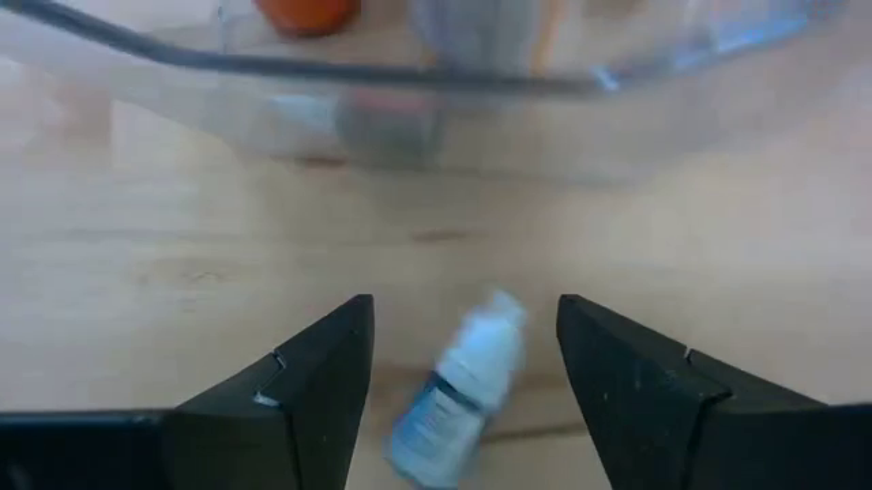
Aligning the fingers with the fallen bottle @ (463, 381), as seen in the wrist camera, takes a vertical move of 0.6 inches down.
